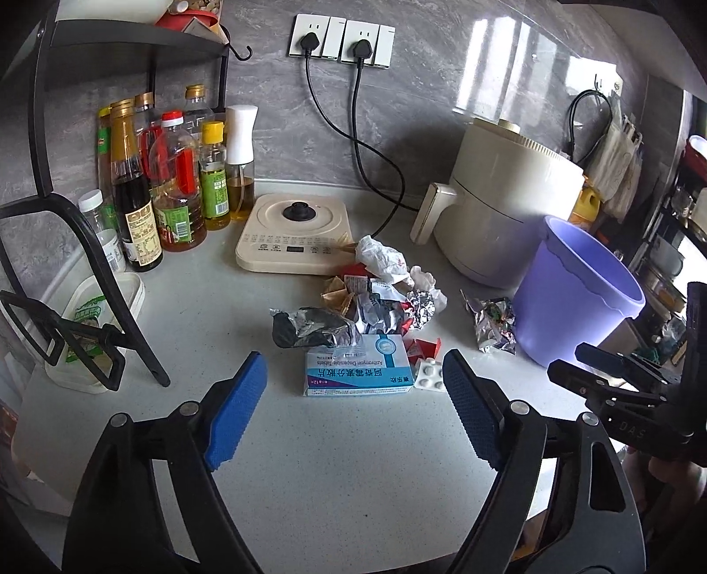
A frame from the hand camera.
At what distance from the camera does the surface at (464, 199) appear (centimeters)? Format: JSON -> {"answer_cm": 39.6}
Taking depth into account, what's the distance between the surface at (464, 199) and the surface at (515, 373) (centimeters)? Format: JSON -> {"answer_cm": 27.4}
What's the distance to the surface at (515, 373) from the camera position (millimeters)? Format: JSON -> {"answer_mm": 297}
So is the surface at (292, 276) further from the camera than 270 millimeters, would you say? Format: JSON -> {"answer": true}
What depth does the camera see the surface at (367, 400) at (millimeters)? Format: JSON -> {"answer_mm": 251}
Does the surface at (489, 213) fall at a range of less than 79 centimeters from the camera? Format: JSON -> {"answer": true}
